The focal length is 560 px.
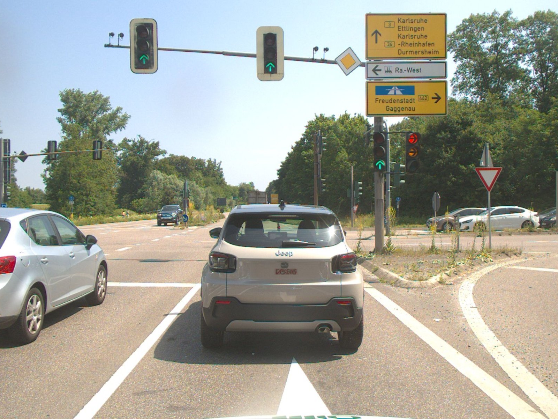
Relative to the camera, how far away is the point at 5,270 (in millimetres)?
5699

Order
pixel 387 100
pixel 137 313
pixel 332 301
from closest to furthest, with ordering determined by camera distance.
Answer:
pixel 332 301, pixel 137 313, pixel 387 100

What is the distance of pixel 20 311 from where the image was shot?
587 centimetres

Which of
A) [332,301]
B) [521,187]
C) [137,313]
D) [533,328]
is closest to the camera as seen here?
[332,301]

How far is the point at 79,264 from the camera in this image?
758cm

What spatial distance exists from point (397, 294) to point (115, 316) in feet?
16.1

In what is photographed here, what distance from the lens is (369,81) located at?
16.5 meters

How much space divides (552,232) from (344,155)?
136 feet

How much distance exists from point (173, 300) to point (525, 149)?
50153 millimetres

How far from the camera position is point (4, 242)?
593 centimetres

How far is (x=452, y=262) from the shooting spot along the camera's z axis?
1342 cm

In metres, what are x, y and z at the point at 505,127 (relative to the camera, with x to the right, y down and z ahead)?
(22.68, -7.84, 56.16)

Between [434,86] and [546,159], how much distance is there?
41.2 metres

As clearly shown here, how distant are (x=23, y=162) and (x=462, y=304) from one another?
3874cm

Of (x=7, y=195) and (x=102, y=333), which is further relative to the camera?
(x=7, y=195)

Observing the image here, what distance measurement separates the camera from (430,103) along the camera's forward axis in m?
16.5

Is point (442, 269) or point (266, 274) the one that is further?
point (442, 269)

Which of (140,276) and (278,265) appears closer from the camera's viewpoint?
(278,265)

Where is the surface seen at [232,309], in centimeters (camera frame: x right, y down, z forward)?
(-45, 93, 554)

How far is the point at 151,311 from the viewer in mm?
8290

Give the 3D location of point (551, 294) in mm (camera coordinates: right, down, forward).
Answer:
(4898, 1458, 10046)

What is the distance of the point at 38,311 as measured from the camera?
638 centimetres

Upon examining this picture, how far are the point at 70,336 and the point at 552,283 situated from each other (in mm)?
9465
